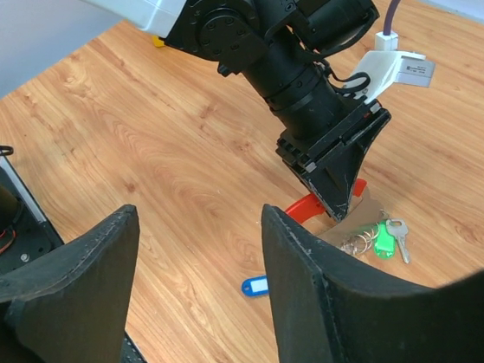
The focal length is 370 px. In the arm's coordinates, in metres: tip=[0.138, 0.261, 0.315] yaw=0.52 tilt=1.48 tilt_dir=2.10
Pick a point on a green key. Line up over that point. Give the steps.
Green key: pixel (383, 247)
Spot straight below the gripper: (241, 343)
Error right in the picture ≈ 0.169 m
Error up in the picture ≈ 0.097 m
Picture right, in the arm's axes = (cos(yaw), sin(yaw)) = (cos(0.52), sin(0.52)) = (0.868, 0.497)
Picture up, in the arm's axes = (-sin(yaw), cos(yaw)) = (-0.497, 0.868)
Move = error right × picture right + error up × picture up = 0.169 × (0.868, 0.497) + 0.097 × (-0.497, 0.868) = (0.098, 0.168) m
New position = tip + move = (0.138, 0.261) + (0.098, 0.168) = (0.236, 0.429) m
Distance to move = √(0.098² + 0.168²) = 0.194 m
Lined up to begin with (within 0.02 m)? 0.194 ≥ 0.02, so no
